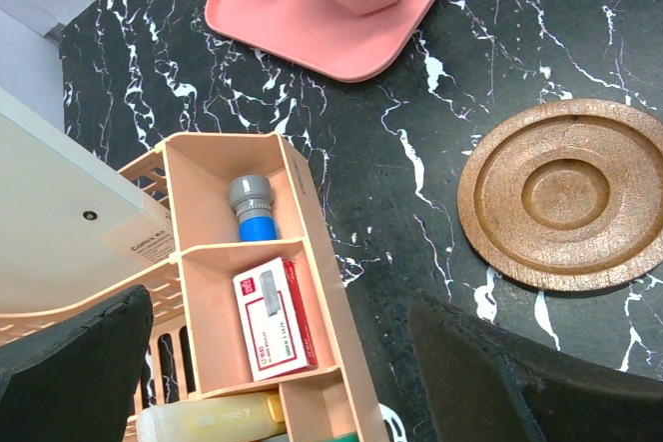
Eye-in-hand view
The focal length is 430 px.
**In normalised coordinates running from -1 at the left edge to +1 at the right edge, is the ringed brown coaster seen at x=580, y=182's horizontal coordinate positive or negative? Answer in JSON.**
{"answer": "positive"}

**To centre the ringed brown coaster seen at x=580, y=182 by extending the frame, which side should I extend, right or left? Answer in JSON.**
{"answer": "right"}

